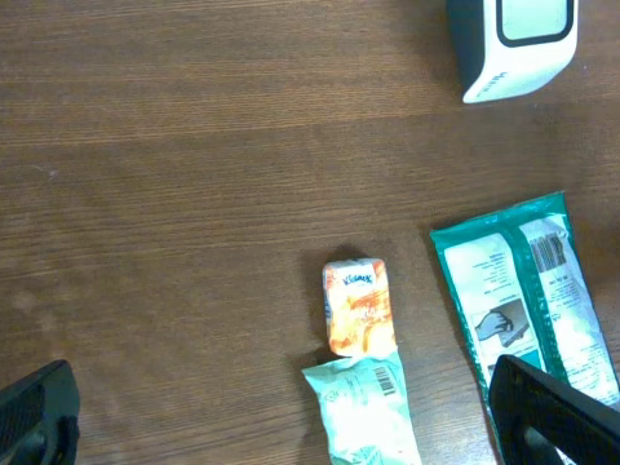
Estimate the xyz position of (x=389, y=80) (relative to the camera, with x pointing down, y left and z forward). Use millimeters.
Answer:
(-145, -75, 405)

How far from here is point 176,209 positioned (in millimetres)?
355

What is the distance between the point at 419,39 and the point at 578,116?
0.601 ft

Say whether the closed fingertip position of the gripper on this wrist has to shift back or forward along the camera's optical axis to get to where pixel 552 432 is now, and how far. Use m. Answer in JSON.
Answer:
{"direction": "back", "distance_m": 0.019}

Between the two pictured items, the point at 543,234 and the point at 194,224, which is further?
the point at 543,234

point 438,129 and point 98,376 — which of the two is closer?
point 98,376

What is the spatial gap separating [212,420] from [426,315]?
208 millimetres

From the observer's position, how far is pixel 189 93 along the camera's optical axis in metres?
0.37

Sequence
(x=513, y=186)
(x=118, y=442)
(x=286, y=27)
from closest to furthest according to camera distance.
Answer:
1. (x=118, y=442)
2. (x=286, y=27)
3. (x=513, y=186)

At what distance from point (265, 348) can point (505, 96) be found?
0.33m

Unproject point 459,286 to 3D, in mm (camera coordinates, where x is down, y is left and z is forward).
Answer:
(47, -131, 379)

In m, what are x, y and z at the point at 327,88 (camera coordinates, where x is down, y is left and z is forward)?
(-0.134, -0.016, 0.393)

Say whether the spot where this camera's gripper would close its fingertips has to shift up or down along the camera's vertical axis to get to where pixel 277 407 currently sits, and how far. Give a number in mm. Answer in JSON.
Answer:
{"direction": "down", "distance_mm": 115}

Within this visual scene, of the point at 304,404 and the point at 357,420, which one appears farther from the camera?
the point at 304,404

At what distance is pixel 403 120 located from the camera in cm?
40.4

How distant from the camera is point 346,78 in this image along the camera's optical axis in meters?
0.40

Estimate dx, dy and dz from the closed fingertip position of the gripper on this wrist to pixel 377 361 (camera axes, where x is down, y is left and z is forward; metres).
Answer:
(0.073, -0.062, 0.258)

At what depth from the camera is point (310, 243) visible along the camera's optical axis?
1.228 feet

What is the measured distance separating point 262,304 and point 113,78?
0.778 feet

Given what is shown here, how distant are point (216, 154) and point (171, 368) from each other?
187 millimetres

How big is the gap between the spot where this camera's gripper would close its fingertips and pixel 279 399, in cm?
28.3

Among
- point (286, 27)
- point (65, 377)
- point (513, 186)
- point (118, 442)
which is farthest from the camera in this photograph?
point (513, 186)

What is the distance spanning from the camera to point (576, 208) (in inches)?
16.90

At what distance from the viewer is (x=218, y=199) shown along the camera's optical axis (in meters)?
0.36

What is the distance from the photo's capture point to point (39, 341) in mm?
323

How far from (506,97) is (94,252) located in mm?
413

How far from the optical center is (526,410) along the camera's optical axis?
83 mm
